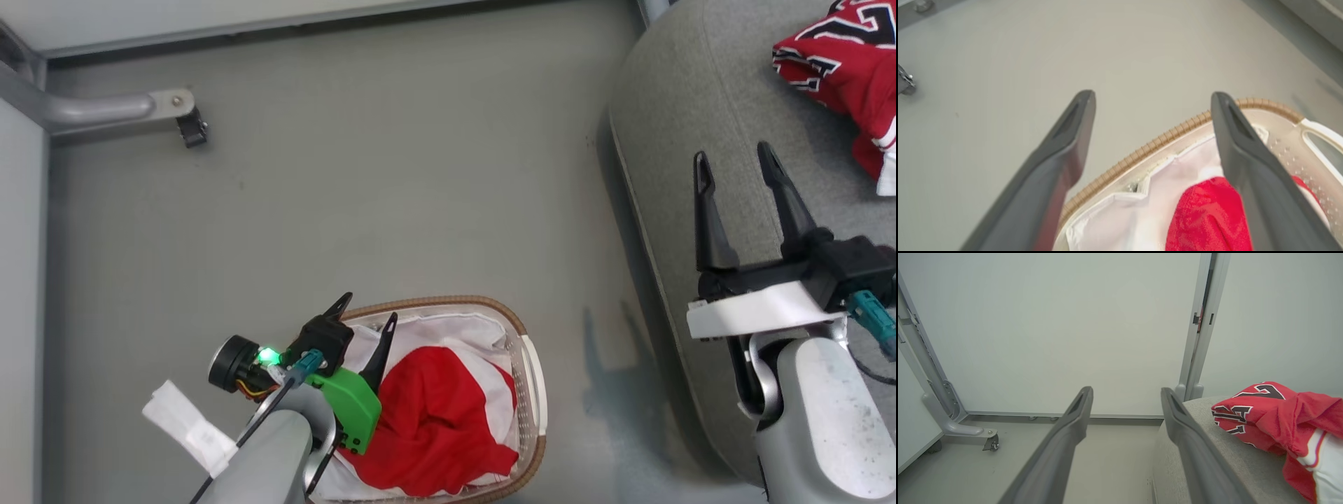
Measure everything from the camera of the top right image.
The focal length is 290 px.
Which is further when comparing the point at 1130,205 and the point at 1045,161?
the point at 1130,205

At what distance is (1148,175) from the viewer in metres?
0.320

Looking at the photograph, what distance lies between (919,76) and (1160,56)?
0.433 meters

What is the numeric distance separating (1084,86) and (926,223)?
29.9cm

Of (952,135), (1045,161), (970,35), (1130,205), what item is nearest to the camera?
(1045,161)

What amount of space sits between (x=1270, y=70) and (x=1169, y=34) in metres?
0.187

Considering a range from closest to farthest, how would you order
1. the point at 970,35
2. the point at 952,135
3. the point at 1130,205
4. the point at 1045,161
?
the point at 1045,161 < the point at 1130,205 < the point at 952,135 < the point at 970,35

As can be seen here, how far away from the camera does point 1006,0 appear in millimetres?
579

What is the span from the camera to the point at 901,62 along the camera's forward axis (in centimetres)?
54.9

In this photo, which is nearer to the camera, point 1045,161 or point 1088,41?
point 1045,161

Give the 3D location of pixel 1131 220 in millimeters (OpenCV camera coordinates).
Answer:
(14, 105, 343)

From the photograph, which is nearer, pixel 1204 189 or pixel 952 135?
pixel 1204 189

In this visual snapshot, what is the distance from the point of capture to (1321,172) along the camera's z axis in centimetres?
29.1

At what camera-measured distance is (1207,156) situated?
345 millimetres

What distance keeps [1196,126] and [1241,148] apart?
21.7 cm

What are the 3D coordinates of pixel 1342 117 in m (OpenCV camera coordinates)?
(0.350, -0.010, 0.431)

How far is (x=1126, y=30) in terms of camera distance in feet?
1.723

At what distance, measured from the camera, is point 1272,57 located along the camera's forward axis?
18.83 inches

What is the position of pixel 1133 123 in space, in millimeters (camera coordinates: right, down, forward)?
(21, -4, 462)

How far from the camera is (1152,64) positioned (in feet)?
1.626

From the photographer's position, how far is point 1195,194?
0.333 meters

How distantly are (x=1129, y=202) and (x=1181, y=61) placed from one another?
27.3 centimetres

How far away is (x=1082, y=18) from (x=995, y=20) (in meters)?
0.172
